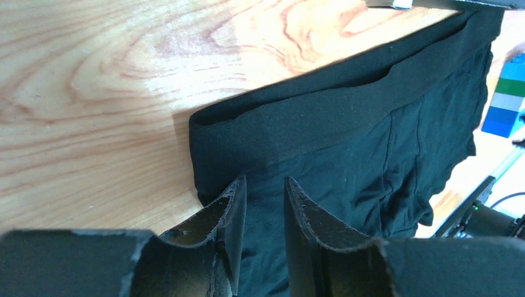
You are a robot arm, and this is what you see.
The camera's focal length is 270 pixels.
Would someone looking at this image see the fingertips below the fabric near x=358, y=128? yes
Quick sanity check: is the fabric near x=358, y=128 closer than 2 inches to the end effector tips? no
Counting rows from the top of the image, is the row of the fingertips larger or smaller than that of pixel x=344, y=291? smaller
